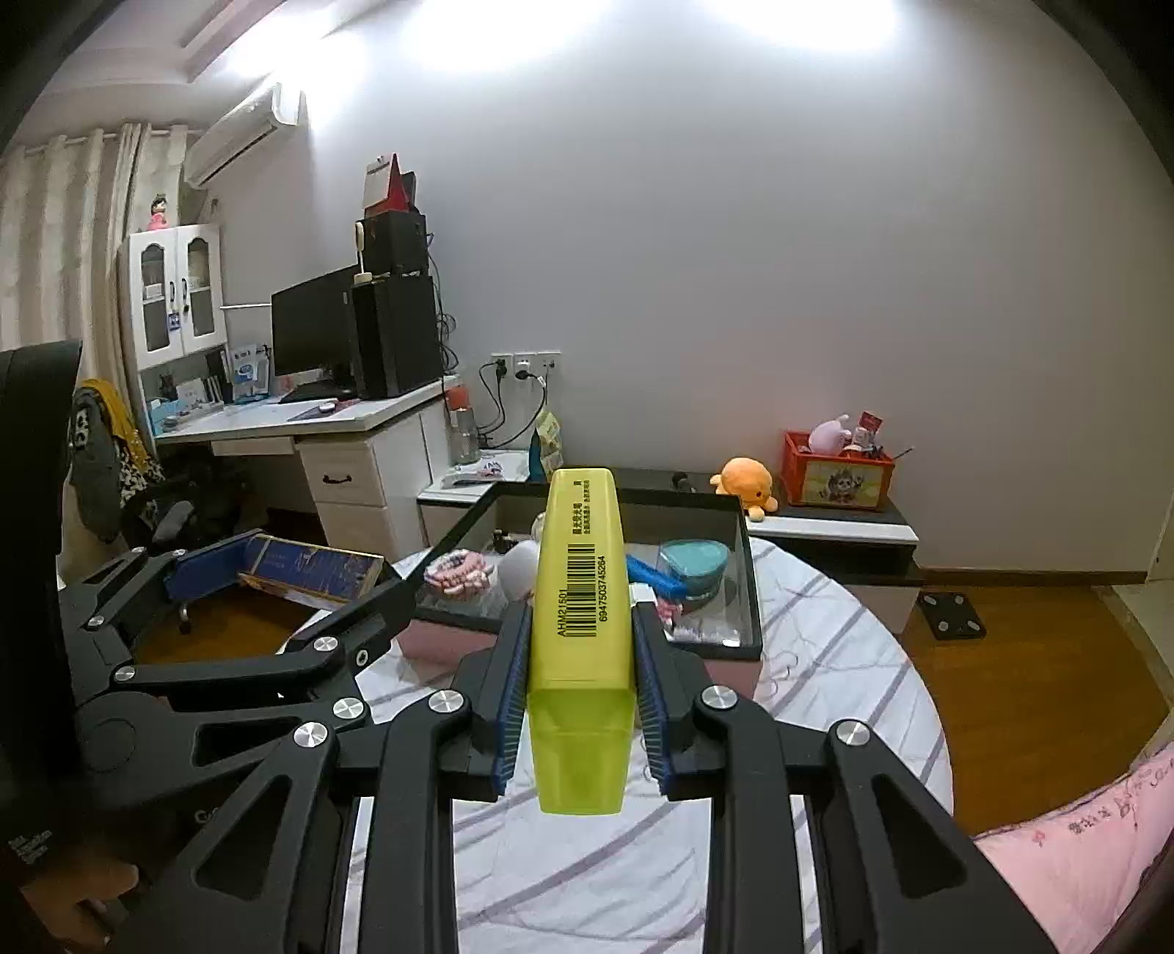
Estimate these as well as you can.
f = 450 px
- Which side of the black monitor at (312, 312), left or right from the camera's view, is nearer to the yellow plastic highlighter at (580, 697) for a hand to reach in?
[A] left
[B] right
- [B] right
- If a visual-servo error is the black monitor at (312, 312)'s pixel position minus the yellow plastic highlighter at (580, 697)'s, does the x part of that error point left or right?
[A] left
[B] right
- [A] left
